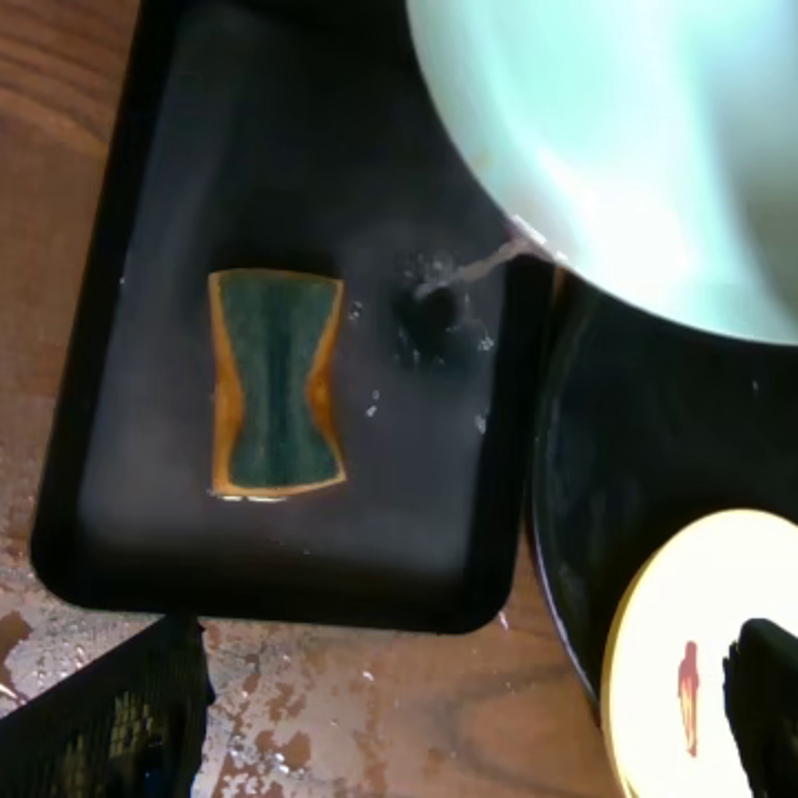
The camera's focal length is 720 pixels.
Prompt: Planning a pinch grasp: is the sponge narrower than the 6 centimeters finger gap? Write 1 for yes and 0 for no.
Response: 1

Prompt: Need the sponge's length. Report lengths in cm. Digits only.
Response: 9.3

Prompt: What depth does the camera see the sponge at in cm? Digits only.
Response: 29.1

